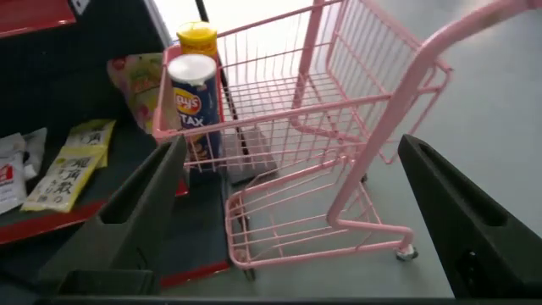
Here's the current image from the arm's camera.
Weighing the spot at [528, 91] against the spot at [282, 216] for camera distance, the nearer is the spot at [282, 216].
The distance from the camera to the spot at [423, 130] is 141 centimeters.
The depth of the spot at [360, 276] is 101 centimeters.
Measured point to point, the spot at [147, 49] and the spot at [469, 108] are 158 centimeters apart.
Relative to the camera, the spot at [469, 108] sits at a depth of 148 centimeters.
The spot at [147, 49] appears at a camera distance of 72 centimeters.
